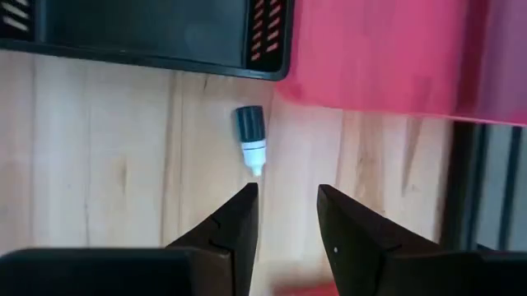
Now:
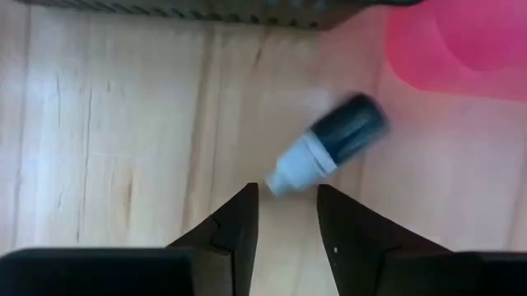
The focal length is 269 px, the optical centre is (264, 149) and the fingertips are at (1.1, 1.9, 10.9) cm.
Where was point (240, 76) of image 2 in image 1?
[195, 96]
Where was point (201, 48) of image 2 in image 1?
[168, 81]
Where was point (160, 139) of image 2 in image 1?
[142, 138]
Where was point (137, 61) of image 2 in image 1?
[123, 89]
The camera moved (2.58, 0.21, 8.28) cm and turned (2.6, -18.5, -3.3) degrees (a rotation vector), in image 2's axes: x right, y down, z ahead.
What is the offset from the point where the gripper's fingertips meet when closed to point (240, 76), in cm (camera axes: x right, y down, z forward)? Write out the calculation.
In image 1: (195, 96)
Lens distortion: small
Without the rotation = (195, 96) rotated by (-2.6, 18.5, 3.3) degrees = (286, 109)
Parallax in x = 286 - 240 = 46 px
Pixels from centre = 286 - 264 = 22 px
Depth = (focal length · move right - pixels from centre · move ahead) / parallax = (269 · 2.58 - 22 · 8.28) / 46 = (694.02 - 182.16) / 46 = 511.86 / 46 = 11.1 cm
Right of the camera = (x - centre x) · depth / focal length = (240 - 264) · 11.1 / 269 = -1.0 cm
Down from the camera = (y - centre y) · depth / focal length = (76 - 149) · 11.1 / 269 = -3.0 cm
From the fingertips = (right, down, depth) - fingertips = (-1.0, -3.0, 11.1) - (1.1, 1.9, 10.9) = (-2.1, -4.9, 0.2) cm
If I closed now, would that point be between the fingertips? no
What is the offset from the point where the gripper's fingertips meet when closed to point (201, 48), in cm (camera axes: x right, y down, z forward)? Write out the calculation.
In image 1: (168, 81)
Lens distortion: small
Without the rotation = (168, 81) rotated by (-2.6, 18.5, 3.3) degrees = (262, 95)
Parallax in x = 262 - 201 = 61 px
Pixels from centre = 262 - 264 = -2 px
Depth = (focal length · move right - pixels from centre · move ahead) / parallax = (269 · 2.58 - (-2) · 8.28) / 61 = (694.02 - (-16.56)) / 61 = 710.58 / 61 = 11.6 cm
Right of the camera = (x - centre x) · depth / focal length = (201 - 264) · 11.6 / 269 = -2.7 cm
Down from the camera = (y - centre y) · depth / focal length = (48 - 149) · 11.6 / 269 = -4.4 cm
From the fingertips = (right, down, depth) - fingertips = (-2.7, -4.4, 11.6) - (1.1, 1.9, 10.9) = (-3.8, -6.3, 0.7) cm
If I closed now, would that point be between the fingertips? no
